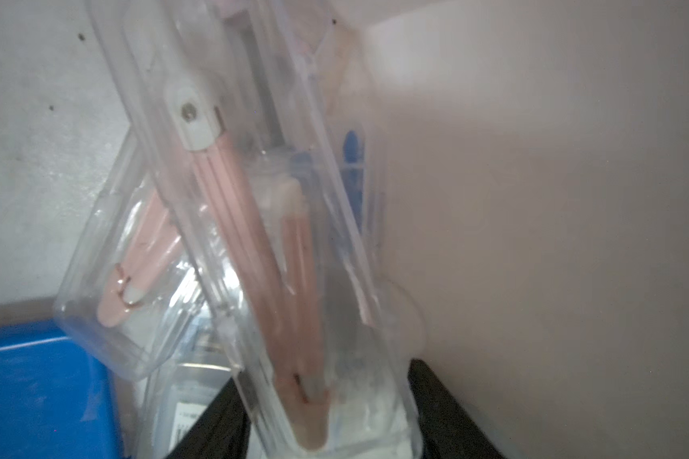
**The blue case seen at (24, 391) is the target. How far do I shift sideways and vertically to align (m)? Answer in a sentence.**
For a straight-on approach to the blue case seen at (24, 391), shift the end effector 0.122 m to the left and 0.015 m down.

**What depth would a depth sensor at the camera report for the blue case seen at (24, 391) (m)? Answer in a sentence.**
Relative to the camera, the blue case seen at (24, 391) sits at a depth of 0.109 m.

